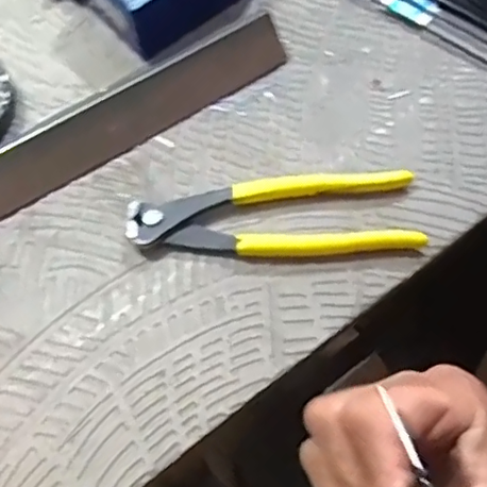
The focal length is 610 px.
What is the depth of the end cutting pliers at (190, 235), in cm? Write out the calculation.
Edges: (127, 205), (407, 186)
Actual size parallel to the image plane ~ 16.1 cm
Size in pixels = sqrt((407 - 127)**2 + (205 - 186)**2) = 281 px
Distance from the camera = focal length * actual size / size in pixels = 610 * 16.1 / 281 = 35.0 cm
